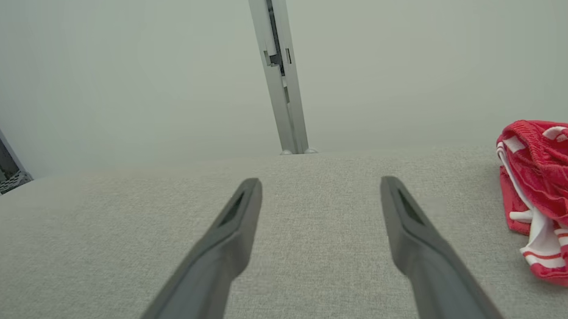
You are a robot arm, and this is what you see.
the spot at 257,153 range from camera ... 86.7 cm.
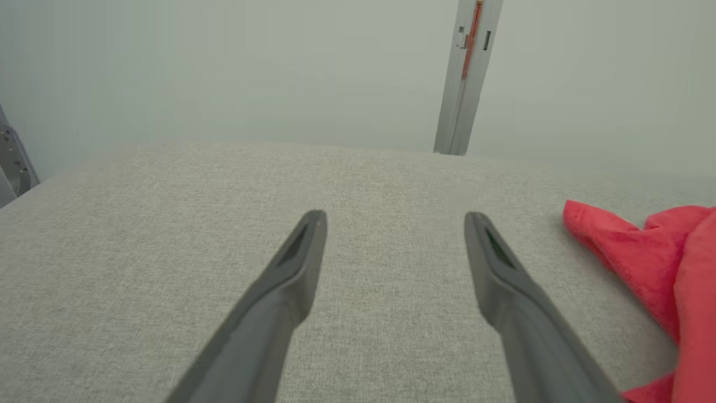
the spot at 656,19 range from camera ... 60.1 cm.
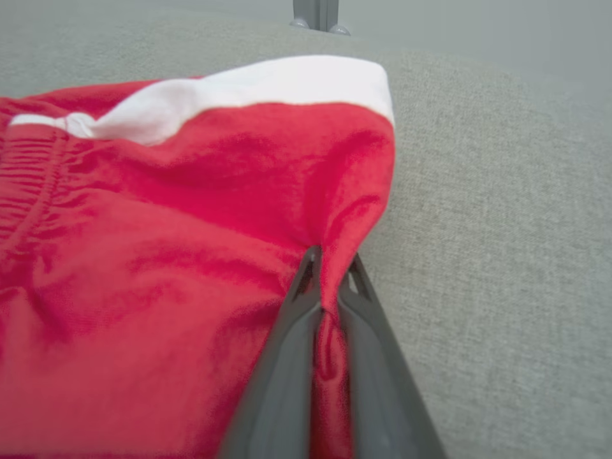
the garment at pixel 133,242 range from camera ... 11.3 cm.
